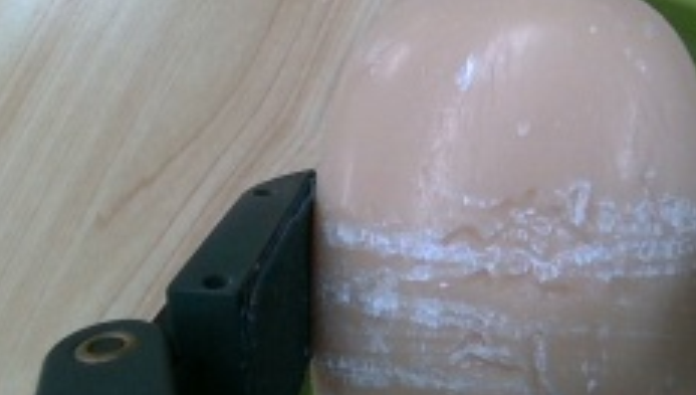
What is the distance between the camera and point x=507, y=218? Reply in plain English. From the lens, point x=507, y=218 is about 2.8 in away.
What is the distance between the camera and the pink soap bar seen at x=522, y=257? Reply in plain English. From the lens, the pink soap bar seen at x=522, y=257 is about 2.7 in away.
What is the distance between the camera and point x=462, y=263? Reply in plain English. From the lens, point x=462, y=263 is about 2.8 in away.
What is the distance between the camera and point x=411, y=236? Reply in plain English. From the lens, point x=411, y=236 is about 2.9 in away.
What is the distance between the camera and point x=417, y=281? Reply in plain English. From the lens, point x=417, y=281 is about 2.9 in away.
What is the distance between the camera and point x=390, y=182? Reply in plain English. From the lens, point x=390, y=182 is about 3.0 in away.
